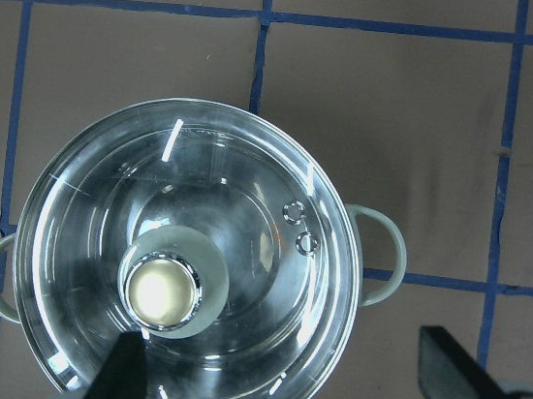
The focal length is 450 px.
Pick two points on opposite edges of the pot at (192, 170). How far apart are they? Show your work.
Actual span ~ 24.2 cm
Opposite edges: (48, 164), (324, 379)
Apparent span = sqrt((324 - 48)**2 + (379 - 164)**2) = 350 px
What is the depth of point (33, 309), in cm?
32.1
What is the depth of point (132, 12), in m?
0.452
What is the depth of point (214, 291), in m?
0.272
